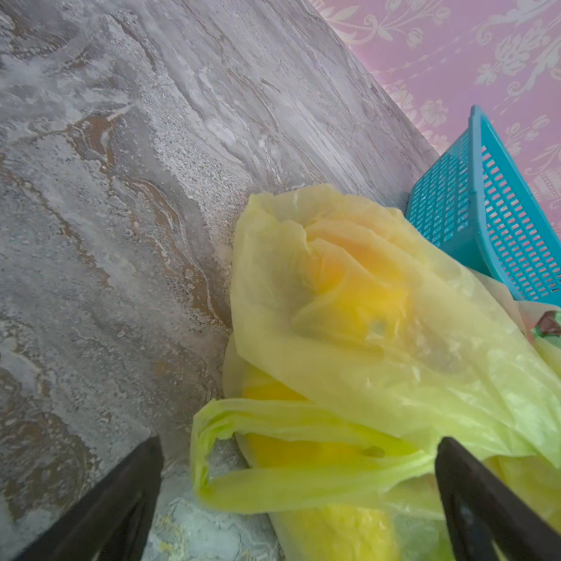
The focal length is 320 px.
Turning the camera which way, left or right, would fail to move the bag at [378, 355] toward the centre of the frame?
left
Suppose a half-photo thumbnail must include the part of the bag at [378, 355]. Which half, left or right, should it show?
right
With pixel columns counted from the left edge, is the basket at [485, 220]'s column minus the centre column negative or positive?
positive
